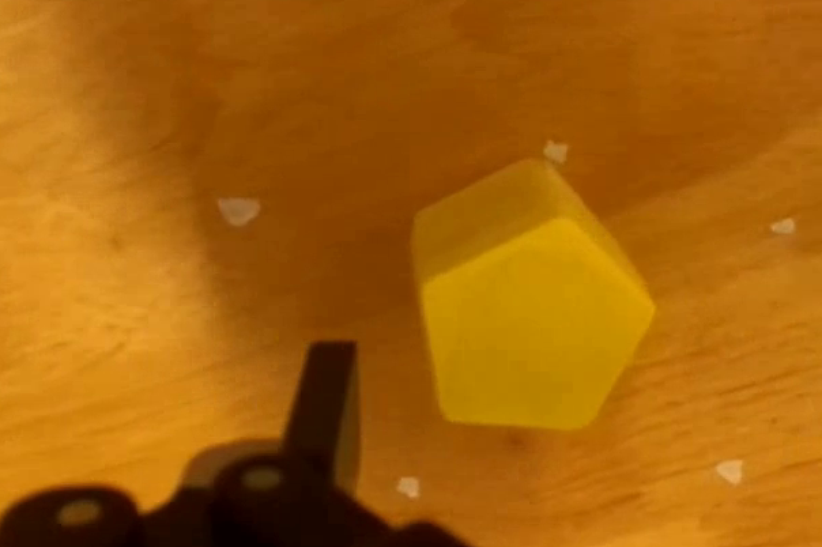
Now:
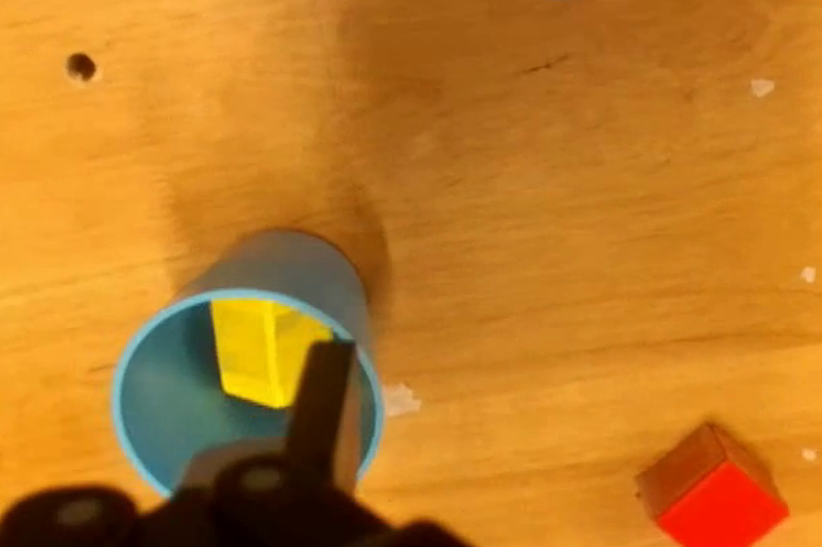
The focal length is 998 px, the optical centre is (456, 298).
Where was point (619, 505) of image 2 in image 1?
out of view
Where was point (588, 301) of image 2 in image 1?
out of view
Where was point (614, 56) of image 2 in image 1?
out of view
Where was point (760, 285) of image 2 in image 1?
hidden
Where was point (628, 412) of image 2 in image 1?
out of view
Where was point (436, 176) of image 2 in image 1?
out of view
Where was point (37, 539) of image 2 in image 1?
on the gripper
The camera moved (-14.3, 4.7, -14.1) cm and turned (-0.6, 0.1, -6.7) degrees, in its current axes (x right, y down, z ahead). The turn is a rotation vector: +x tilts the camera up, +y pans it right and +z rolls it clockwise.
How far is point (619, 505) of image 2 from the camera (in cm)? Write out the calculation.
Same point in image 1: out of view, so can't triangulate
Estimated depth ≈ 39.7 cm
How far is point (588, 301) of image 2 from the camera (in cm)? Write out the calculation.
Same point in image 1: out of view, so can't triangulate
Estimated depth ≈ 36.4 cm
